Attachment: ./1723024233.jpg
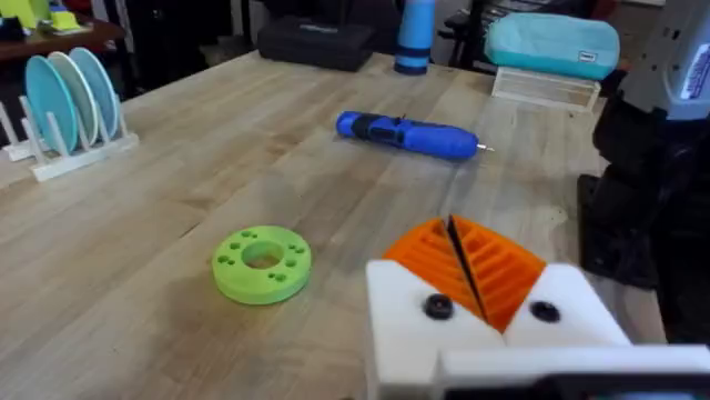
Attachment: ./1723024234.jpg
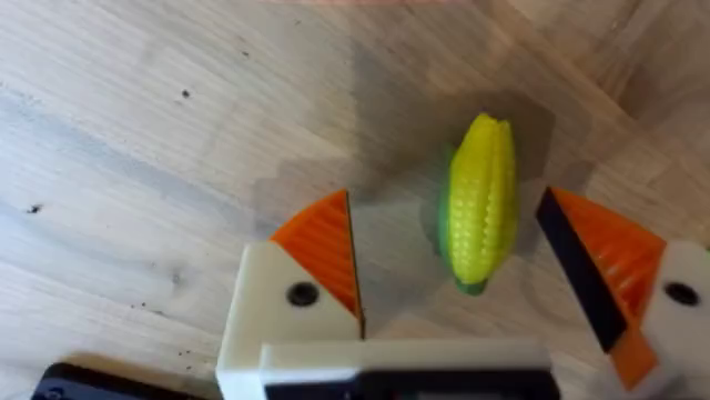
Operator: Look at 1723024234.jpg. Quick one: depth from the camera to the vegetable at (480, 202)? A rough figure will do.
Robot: 185mm
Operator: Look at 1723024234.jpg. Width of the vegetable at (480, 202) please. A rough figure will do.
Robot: 37mm
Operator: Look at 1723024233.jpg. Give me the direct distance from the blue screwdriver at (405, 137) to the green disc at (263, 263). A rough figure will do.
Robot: 289mm
